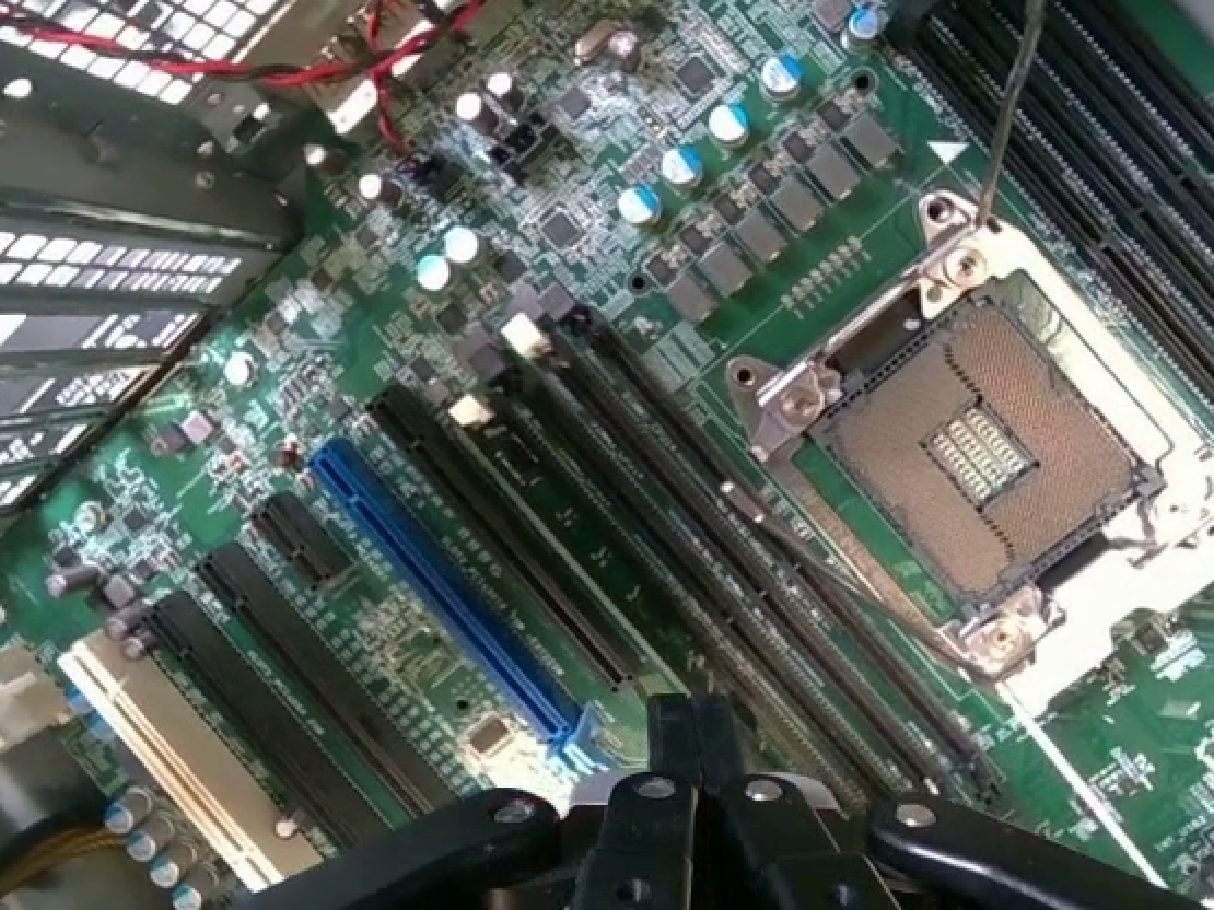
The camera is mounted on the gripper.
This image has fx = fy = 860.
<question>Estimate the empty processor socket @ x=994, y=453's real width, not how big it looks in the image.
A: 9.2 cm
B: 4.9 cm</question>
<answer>B</answer>
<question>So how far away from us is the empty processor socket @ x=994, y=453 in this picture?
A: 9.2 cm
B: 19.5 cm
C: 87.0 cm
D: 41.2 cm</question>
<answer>B</answer>
